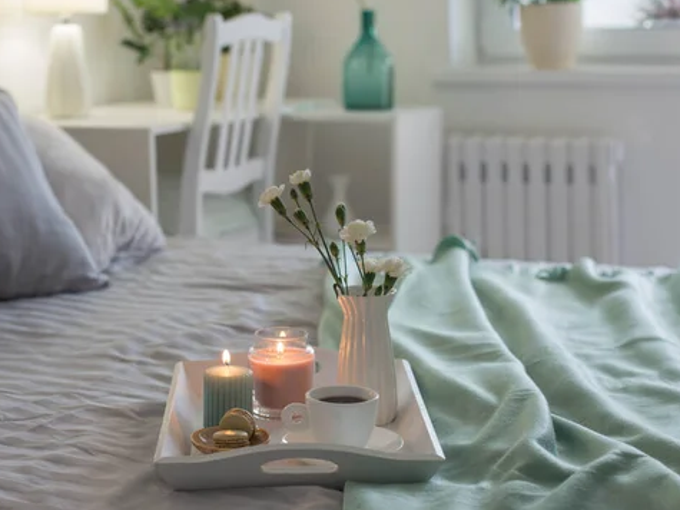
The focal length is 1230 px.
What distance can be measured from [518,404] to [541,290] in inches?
26.1

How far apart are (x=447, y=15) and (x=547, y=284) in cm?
164

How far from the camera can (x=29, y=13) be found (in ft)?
9.87

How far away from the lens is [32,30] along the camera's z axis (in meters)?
3.10

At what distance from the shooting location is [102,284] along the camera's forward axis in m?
2.01

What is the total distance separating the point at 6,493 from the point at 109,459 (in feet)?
0.39

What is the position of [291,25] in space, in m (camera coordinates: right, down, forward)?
(-0.14, -0.64, 3.44)

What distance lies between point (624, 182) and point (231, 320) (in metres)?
1.91

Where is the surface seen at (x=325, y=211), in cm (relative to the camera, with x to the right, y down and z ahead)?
(-4, -13, 359)

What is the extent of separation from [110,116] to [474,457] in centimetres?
203

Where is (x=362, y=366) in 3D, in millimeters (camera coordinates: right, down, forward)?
(24, 119, 1323)

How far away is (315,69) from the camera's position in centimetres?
368

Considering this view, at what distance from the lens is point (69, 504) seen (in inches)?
44.5

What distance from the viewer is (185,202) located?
2.90 metres

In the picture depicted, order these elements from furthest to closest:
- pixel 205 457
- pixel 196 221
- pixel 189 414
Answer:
pixel 196 221
pixel 189 414
pixel 205 457

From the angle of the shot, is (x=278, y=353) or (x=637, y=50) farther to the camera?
(x=637, y=50)

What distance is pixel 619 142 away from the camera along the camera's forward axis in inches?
131

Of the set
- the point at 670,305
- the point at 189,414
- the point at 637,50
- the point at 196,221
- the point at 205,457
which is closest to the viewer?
the point at 205,457

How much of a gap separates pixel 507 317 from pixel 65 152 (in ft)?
2.93

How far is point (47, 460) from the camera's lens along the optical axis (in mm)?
1245

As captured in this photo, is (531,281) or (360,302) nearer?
(360,302)

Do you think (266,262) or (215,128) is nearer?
(266,262)

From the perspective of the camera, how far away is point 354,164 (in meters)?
3.67
